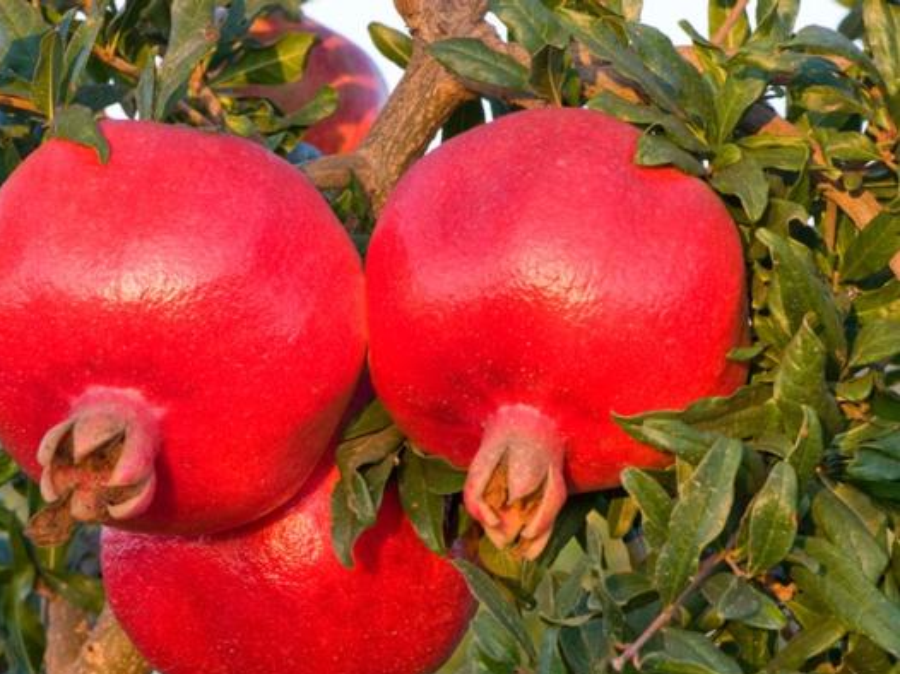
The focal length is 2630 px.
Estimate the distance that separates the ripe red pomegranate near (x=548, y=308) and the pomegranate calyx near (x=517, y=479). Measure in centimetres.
4.3 cm

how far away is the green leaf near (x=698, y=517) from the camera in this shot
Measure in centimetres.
62.8 cm

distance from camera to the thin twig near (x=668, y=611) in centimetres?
64.1 cm

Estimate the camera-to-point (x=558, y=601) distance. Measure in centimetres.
66.6 cm

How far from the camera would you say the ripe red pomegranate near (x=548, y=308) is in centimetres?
63.2 cm

